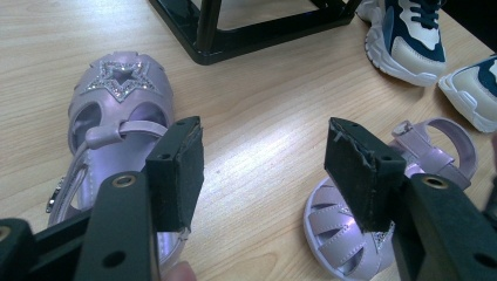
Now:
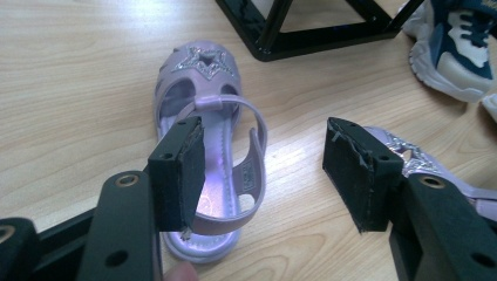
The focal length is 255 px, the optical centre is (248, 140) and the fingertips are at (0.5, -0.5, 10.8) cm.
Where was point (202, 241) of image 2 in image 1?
out of view
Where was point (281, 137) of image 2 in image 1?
[226, 149]
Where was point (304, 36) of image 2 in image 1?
[251, 32]
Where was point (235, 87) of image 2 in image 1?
[157, 104]
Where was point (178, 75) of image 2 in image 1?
[86, 98]
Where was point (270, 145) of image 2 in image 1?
[213, 160]
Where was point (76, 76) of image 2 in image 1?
out of view
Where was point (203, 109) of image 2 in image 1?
[98, 145]
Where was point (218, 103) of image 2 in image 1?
[115, 136]
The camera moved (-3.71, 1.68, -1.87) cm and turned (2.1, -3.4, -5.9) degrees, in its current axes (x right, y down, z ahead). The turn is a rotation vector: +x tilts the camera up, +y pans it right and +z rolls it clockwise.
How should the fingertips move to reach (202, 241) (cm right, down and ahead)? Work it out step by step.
In image 1: out of view, so can't triangulate
Depth ≈ 15.6 cm
Right of the camera = (x - centre x) · depth / focal length = (202 - 248) · 15.6 / 255 = -2.8 cm
Down from the camera = (y - centre y) · depth / focal length = (241 - 140) · 15.6 / 255 = 6.2 cm
From the fingertips = (right, down, depth) - fingertips = (-2.8, 6.2, 15.6) - (0.5, -0.5, 10.8) = (-3.3, 6.7, 4.8) cm
Between the fingers? no
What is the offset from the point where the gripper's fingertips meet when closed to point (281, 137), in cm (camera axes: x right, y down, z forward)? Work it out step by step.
In image 1: (226, 149)
Lens distortion: small
Corrected for the turn = (226, 149) rotated by (-2.1, 3.4, 5.9) degrees = (240, 157)
Disparity in x = 240 - 281 = -41 px
Pixels from centre = 240 - 248 = -8 px
Depth = (focal length · move right - pixels from centre · move ahead) / disparity = (255 · (-3.71) - (-8) · (-1.87)) / (-41) = (-946.05 - 14.96) / (-41) = -961.01 / (-41) = 23.4 cm
Right of the camera = (x - centre x) · depth / focal length = (281 - 248) · 23.4 / 255 = 3.0 cm
Down from the camera = (y - centre y) · depth / focal length = (137 - 140) · 23.4 / 255 = -0.3 cm
From the fingertips = (right, down, depth) - fingertips = (3.0, -0.3, 23.4) - (0.5, -0.5, 10.8) = (2.5, 0.2, 12.6) cm
Between the fingers? no
